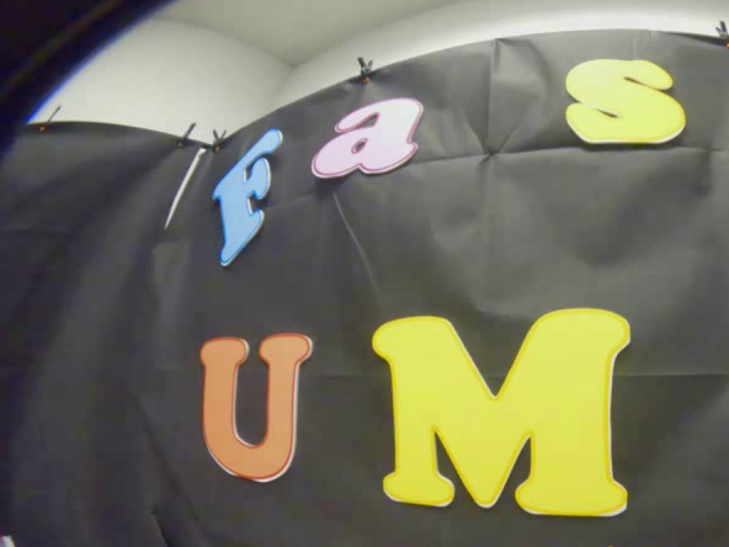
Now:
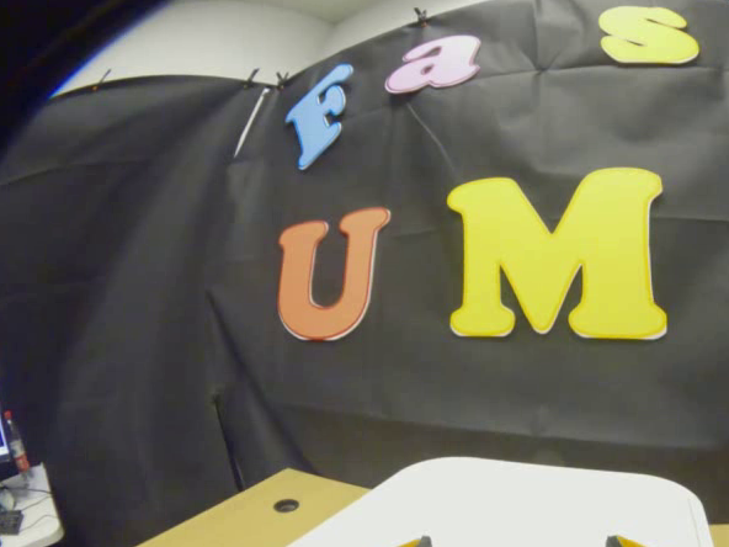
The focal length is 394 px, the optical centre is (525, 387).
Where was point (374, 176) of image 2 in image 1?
[297, 288]
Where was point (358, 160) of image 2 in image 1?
[281, 263]
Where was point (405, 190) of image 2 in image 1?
[329, 312]
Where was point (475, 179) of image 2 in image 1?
[404, 315]
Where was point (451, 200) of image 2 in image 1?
[376, 342]
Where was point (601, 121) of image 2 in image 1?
[560, 232]
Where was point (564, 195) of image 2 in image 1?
[510, 345]
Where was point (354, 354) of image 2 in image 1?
[285, 500]
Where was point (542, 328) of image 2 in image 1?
[485, 502]
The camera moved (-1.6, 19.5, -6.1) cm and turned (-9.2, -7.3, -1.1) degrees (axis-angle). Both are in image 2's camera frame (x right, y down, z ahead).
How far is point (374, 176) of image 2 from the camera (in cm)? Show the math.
In image 1: (297, 288)
Lens distortion: too large to triangulate
Depth by eye ~ 65.4 cm
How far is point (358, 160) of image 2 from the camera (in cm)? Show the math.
In image 1: (281, 263)
Lens distortion: too large to triangulate
Depth by eye ~ 65.8 cm
